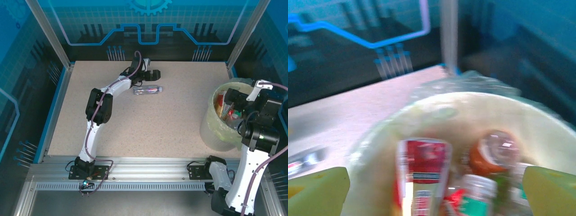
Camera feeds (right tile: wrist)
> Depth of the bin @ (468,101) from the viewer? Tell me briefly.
Roughly 22.8 cm from the viewpoint.
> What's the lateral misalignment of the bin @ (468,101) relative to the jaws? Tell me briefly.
4.4 cm to the right, roughly.
